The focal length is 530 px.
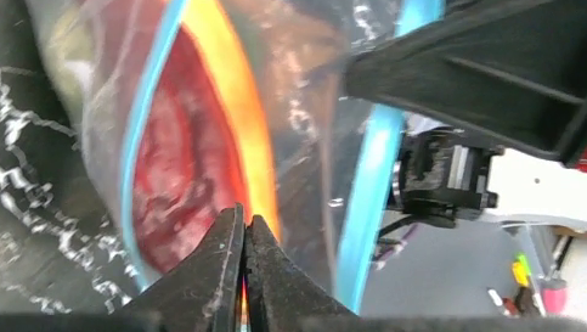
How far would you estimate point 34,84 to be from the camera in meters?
0.344

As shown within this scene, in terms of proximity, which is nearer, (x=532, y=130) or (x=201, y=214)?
(x=532, y=130)

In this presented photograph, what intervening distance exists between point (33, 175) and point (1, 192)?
0.023 metres

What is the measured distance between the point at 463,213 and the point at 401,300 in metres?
0.200

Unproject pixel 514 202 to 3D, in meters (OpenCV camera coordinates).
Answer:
(0.186, 0.031, 0.462)

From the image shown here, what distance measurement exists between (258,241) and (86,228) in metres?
0.296

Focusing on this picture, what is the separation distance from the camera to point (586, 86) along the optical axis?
185 millimetres

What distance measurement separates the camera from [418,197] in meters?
0.483

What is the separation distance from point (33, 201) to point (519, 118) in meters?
0.300

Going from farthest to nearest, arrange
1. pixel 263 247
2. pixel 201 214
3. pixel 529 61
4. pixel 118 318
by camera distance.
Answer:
pixel 201 214 > pixel 529 61 > pixel 263 247 > pixel 118 318

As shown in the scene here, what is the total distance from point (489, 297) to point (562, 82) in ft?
2.220

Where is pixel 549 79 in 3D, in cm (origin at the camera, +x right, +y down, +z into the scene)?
(8.8, -3.0, 18.8)

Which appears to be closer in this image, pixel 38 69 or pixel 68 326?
pixel 68 326

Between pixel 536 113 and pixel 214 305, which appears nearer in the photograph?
pixel 214 305

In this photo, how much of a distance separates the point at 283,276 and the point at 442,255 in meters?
0.653

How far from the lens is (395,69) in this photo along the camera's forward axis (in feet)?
0.636

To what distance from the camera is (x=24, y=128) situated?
340 millimetres

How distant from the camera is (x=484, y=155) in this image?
475 millimetres

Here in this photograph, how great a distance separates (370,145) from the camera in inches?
8.47

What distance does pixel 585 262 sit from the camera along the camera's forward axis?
2.874 meters

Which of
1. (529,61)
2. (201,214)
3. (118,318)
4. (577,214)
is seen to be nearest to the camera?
(118,318)

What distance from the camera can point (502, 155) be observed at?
0.470 m

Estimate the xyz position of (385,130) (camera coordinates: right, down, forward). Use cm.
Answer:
(3.6, -1.4, 21.3)
